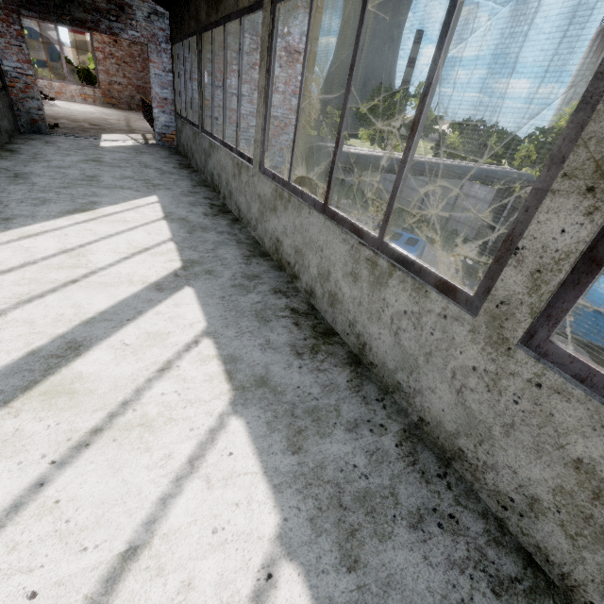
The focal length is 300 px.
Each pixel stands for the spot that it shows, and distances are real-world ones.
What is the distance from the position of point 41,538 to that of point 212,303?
5.60ft

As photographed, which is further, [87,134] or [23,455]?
[87,134]

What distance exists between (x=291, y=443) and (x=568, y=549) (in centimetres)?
124

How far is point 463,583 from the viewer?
4.05 feet

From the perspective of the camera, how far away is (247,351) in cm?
217

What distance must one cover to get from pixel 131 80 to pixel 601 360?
21.3m

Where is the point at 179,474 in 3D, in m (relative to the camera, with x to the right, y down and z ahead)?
(-0.57, 0.81, 1.41)

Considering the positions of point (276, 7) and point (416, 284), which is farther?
point (276, 7)

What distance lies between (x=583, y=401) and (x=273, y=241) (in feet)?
9.56

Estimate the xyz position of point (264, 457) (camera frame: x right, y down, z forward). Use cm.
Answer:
(-19, 79, 154)

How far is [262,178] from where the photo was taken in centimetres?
349

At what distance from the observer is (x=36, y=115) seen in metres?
7.10

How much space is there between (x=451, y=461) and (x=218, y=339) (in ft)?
5.46

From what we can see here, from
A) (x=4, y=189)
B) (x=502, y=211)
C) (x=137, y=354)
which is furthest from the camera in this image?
(x=502, y=211)

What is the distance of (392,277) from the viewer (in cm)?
189

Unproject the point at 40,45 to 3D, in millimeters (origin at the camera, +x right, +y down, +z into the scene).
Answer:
(-56801, -55573, 65500)

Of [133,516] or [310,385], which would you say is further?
[310,385]

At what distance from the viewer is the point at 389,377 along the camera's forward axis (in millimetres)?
2035

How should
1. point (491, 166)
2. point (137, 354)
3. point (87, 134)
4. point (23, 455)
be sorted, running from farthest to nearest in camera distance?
point (491, 166), point (87, 134), point (137, 354), point (23, 455)

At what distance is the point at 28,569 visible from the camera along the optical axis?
3.52 feet

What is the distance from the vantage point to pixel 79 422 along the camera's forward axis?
1.54m

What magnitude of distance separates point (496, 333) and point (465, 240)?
22705mm

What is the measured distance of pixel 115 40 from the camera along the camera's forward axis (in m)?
14.1
